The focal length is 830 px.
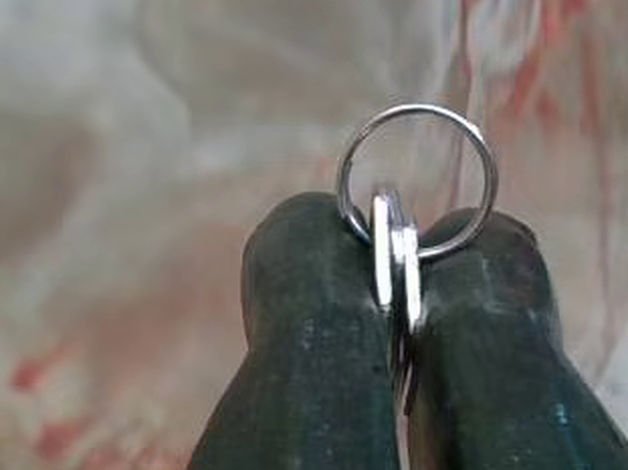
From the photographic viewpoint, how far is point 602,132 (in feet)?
1.94

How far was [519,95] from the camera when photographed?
45.9 cm

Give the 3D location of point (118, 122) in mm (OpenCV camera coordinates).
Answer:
(-56, -32, 234)

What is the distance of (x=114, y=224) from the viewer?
0.24 metres

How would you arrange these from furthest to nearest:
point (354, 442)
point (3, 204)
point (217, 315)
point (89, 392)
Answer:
point (217, 315)
point (89, 392)
point (3, 204)
point (354, 442)

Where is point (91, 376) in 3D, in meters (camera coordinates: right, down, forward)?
(-0.067, 0.042, 0.247)

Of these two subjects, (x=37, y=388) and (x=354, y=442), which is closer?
(x=354, y=442)

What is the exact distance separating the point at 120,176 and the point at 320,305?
0.569 feet

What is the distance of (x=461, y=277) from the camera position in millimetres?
83

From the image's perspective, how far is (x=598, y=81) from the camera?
0.56 m

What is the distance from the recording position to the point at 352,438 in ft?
0.20

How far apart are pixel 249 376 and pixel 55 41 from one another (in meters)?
0.17

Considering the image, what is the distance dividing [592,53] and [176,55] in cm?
37.7

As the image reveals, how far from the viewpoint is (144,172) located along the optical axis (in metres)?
0.25

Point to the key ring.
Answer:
(416,180)

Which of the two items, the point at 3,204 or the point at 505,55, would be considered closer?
the point at 3,204

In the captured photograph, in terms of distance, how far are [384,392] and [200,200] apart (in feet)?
0.68

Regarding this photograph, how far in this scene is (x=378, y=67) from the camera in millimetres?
336
